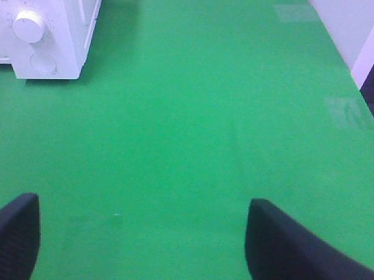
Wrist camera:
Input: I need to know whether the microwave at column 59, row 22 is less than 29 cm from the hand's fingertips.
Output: no
